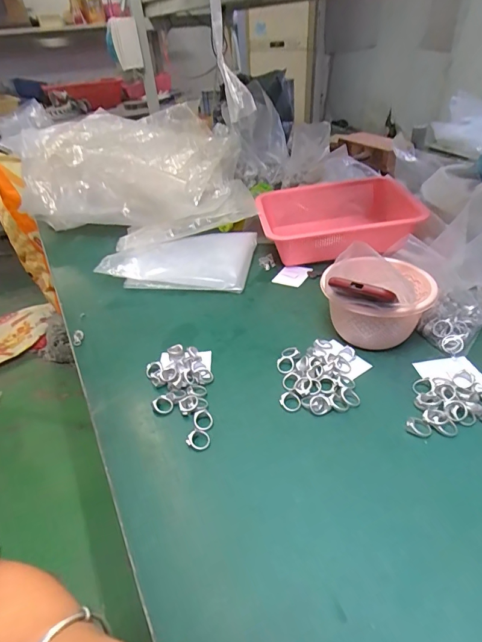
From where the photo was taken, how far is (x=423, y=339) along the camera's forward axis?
581 mm

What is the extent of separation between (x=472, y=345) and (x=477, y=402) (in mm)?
120

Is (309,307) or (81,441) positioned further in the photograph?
(81,441)

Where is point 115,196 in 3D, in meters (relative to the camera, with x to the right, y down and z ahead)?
(-0.271, -0.269, 0.859)

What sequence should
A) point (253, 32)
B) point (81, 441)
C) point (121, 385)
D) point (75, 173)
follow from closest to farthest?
point (121, 385), point (75, 173), point (81, 441), point (253, 32)

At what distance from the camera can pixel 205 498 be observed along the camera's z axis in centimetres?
39.9

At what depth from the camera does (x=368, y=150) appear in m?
1.133

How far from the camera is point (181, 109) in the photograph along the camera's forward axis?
105.4 cm

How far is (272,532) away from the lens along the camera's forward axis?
1.197 feet

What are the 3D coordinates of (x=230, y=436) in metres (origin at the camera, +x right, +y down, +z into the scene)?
(-0.012, 0.131, 0.453)

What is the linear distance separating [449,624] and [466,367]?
30.9 centimetres

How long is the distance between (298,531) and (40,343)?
1669mm

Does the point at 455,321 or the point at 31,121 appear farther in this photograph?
the point at 31,121

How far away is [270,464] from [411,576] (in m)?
0.155

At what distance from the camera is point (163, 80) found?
2.235m

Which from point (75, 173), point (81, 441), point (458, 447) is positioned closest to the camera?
point (458, 447)

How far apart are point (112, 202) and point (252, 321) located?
1.460 ft

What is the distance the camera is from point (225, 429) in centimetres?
46.1

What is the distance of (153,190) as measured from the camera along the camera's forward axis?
0.804 meters

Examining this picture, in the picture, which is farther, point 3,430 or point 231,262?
point 3,430

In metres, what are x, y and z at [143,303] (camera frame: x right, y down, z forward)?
(-0.169, -0.030, 0.689)

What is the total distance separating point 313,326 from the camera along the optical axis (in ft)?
1.999

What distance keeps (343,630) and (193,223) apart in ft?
2.192
